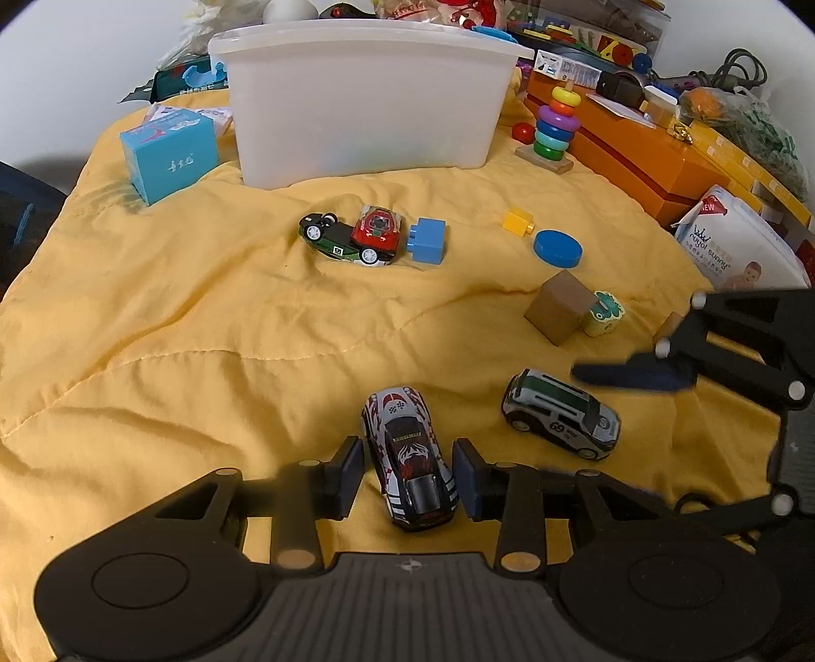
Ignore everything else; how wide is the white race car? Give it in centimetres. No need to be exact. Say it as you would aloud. Three centimetres
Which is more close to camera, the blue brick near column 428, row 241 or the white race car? The white race car
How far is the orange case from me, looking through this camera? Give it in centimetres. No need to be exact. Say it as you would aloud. Thirty-two centimetres
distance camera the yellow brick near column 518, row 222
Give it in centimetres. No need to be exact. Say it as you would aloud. Twenty-seven centimetres
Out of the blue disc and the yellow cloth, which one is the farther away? The blue disc
